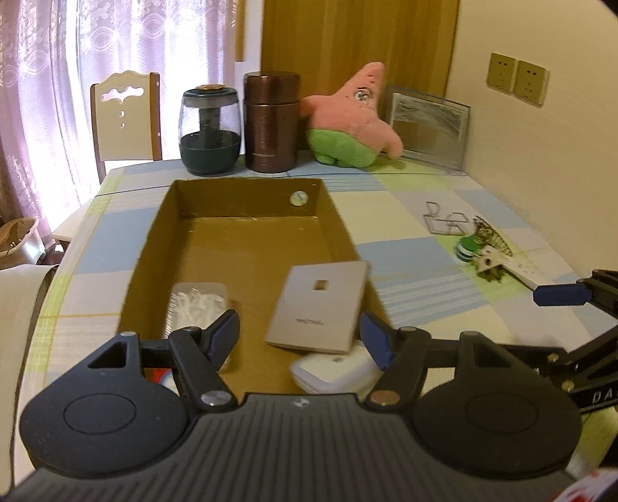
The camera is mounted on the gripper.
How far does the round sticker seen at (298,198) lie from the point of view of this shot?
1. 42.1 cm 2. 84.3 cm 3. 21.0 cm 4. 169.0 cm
1
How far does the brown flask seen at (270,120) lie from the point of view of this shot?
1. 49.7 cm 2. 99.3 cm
1
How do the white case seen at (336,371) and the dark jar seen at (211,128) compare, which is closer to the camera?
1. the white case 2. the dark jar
1
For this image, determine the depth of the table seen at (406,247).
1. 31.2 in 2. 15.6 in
2
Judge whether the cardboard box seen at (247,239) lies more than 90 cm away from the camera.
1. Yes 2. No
2
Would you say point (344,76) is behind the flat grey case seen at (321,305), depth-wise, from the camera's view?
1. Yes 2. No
1
